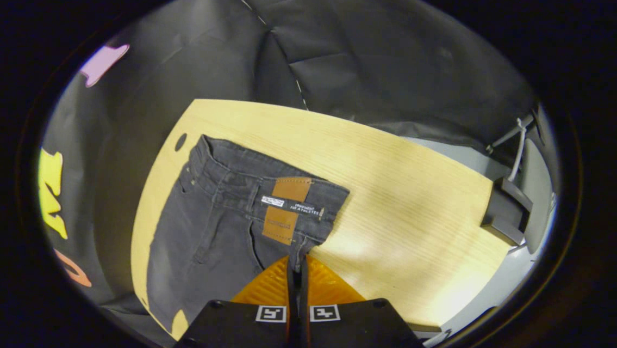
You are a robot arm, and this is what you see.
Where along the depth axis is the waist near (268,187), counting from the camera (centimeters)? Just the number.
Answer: 17.8
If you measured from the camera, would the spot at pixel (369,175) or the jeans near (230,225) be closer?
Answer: spot at pixel (369,175)
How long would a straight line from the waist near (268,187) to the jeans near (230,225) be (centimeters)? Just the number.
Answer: 7.1
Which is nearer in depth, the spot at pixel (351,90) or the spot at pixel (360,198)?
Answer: spot at pixel (360,198)
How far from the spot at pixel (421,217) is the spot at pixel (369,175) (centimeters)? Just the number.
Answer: 6.3
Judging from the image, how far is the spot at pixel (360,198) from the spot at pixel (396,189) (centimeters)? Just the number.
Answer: 3.3
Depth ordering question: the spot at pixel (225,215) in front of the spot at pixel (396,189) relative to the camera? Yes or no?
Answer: No
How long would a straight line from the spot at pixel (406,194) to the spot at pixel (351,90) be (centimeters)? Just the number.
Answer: 72.7
